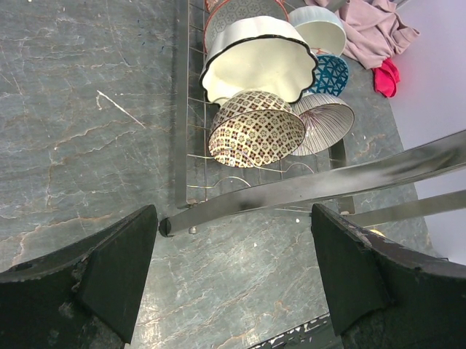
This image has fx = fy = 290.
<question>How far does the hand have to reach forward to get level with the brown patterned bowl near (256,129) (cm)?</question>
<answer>19.2 cm.</answer>
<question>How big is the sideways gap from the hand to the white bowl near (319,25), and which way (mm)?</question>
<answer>124 mm to the right.</answer>
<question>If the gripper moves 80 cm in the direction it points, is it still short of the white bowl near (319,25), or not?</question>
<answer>No.</answer>
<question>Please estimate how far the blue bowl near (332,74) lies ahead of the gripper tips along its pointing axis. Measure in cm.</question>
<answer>29.3 cm.</answer>
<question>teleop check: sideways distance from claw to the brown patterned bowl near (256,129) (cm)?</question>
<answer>2.8 cm to the right.</answer>
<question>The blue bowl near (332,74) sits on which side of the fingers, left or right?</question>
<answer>Right.</answer>
